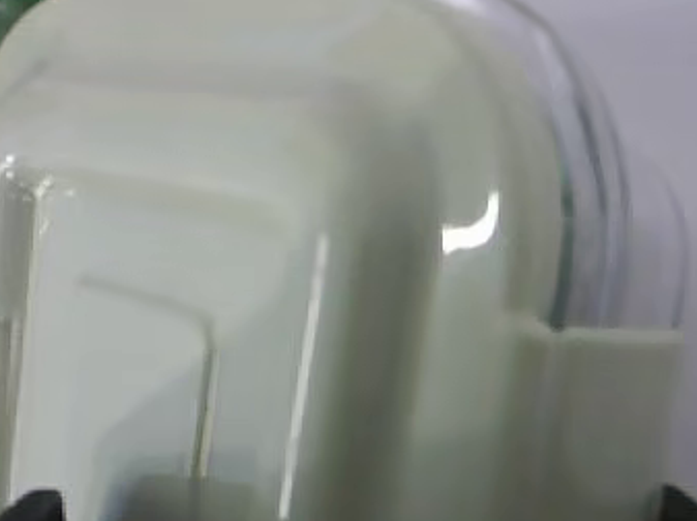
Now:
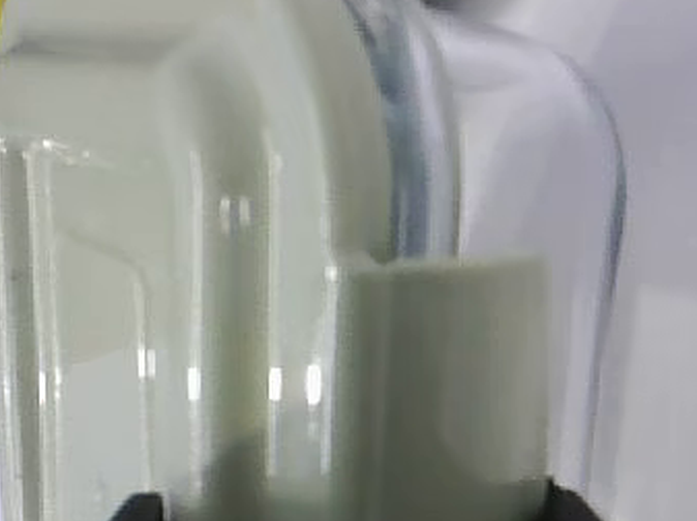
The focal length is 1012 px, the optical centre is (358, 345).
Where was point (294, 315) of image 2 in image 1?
moved
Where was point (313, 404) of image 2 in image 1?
moved
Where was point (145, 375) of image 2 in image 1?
moved
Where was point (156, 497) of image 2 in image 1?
moved
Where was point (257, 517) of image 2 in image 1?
moved
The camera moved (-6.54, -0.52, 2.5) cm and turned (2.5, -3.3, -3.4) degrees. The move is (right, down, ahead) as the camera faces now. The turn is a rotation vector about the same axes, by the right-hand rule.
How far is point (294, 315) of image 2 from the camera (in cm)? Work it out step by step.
Match in image 1: it moved, so can't triangulate
Depth ≈ 9.4 cm
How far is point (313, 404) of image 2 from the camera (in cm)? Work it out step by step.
Match in image 1: it moved, so can't triangulate
Depth ≈ 9.3 cm
